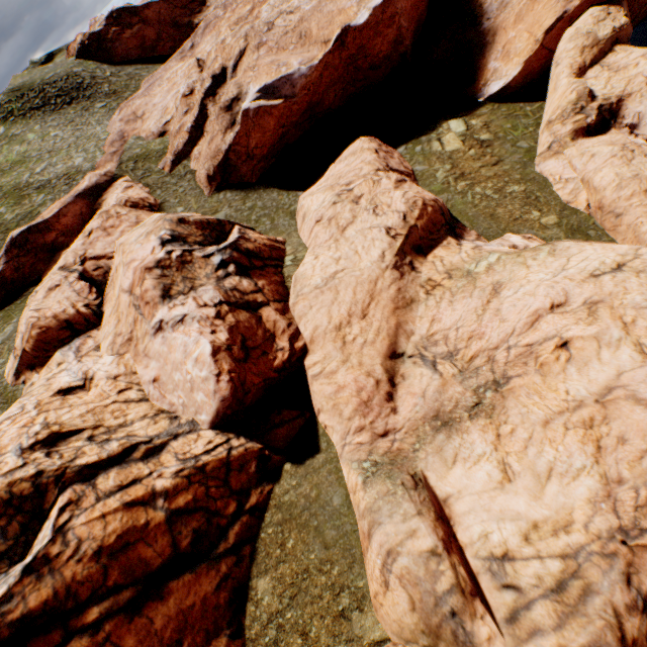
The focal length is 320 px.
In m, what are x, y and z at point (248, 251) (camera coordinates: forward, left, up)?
(20.56, 4.79, 4.59)

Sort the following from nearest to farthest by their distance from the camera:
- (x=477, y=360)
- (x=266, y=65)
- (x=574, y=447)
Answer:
(x=574, y=447)
(x=477, y=360)
(x=266, y=65)

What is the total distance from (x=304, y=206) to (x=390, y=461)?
19.3 m

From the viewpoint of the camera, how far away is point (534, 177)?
23.5 meters

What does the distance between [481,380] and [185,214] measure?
68.1 ft

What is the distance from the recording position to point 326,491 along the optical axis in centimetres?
1499

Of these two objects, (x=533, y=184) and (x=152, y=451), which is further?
(x=533, y=184)

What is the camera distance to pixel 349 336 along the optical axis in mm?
17344

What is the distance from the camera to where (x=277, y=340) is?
18.2 meters

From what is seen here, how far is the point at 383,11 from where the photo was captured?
2791 cm

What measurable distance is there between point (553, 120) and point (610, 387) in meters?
22.1

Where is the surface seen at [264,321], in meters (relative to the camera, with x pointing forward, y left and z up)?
(18.42, 3.37, 0.09)

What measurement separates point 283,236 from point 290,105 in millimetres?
11989

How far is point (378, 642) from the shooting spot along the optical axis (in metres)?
12.0

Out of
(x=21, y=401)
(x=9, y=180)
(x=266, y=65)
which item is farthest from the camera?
(x=9, y=180)

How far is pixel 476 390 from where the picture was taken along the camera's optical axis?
14.2 m

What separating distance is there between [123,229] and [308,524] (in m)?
26.6

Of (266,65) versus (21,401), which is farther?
(266,65)

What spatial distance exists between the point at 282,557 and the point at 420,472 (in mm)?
6928

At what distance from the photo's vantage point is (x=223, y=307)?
57.5 feet

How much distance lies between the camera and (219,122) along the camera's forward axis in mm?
29188

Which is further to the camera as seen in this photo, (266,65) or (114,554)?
(266,65)

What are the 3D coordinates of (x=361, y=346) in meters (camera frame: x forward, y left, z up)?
(16.98, -1.99, -1.19)
